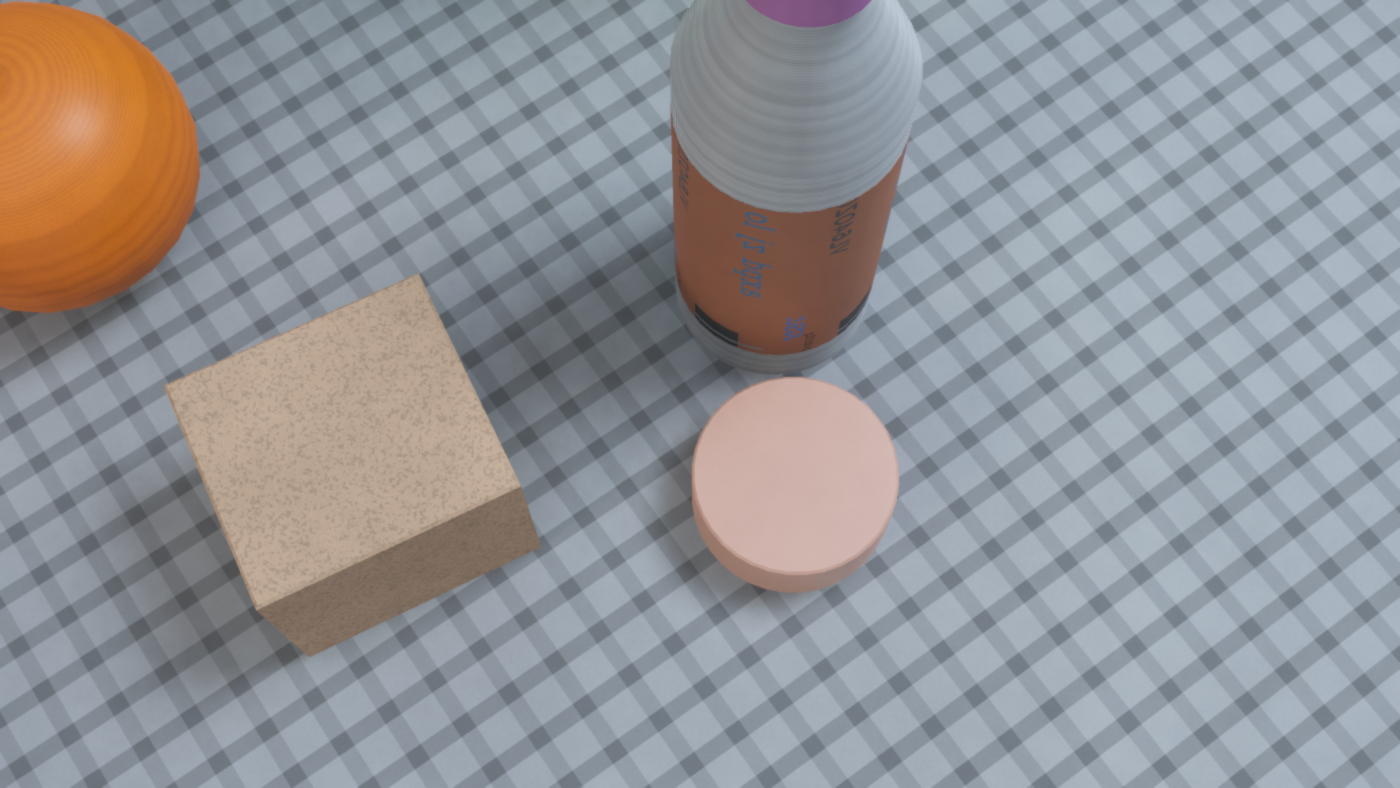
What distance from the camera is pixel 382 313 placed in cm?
39.7

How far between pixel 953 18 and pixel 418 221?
168 millimetres

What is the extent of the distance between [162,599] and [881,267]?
21.2 centimetres

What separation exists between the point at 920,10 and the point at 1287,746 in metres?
0.23

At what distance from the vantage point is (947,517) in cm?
43.8

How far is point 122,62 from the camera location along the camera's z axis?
16.31 inches

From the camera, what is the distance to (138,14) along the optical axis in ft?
1.61

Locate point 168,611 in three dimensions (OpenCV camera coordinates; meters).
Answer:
(-0.138, 0.056, 0.429)

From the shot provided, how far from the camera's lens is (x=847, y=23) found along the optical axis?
1.044 feet

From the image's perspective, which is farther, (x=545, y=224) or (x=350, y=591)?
(x=545, y=224)

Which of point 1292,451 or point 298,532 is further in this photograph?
point 1292,451

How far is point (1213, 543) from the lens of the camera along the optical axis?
43.6cm

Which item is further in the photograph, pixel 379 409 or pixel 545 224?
pixel 545 224

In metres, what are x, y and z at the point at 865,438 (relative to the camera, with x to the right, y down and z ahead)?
(0.042, 0.011, 0.424)

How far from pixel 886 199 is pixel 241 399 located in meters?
0.16

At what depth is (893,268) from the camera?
46.3 centimetres

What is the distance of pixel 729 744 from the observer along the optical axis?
41.7 centimetres
